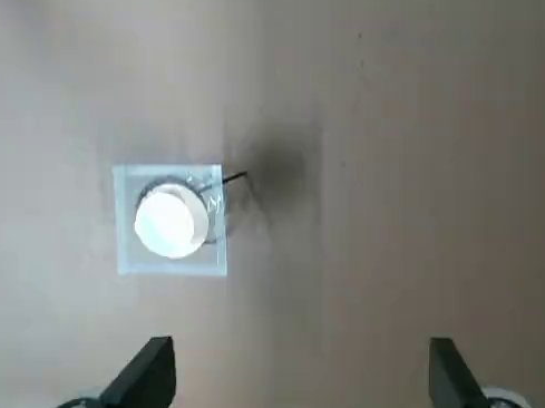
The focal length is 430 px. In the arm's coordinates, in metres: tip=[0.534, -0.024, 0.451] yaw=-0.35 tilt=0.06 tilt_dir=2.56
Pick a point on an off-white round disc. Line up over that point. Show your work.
Off-white round disc: pixel (173, 216)
Spot straight below the gripper: (344, 197)
Gap right in the image ≈ -0.179 m
Gap up in the image ≈ -0.003 m
Image right, in the arm's axes = (cos(yaw), sin(yaw)) = (cos(-0.35), sin(-0.35)) = (0.939, -0.343)
Image up, in the arm's axes = (-sin(yaw), cos(yaw)) = (0.343, 0.939)
Move = gap right · image right + gap up · image up = -0.179 · (0.939, -0.343) + (-0.003) · (0.343, 0.939) = (-0.169, 0.059) m
New position = tip + move = (0.534, -0.024) + (-0.169, 0.059) = (0.365, 0.035) m
Distance to move = √((-0.169)² + 0.059²) = 0.179 m
Lined up before the move (within 0.02 m)? 0.179 ≥ 0.02, so no
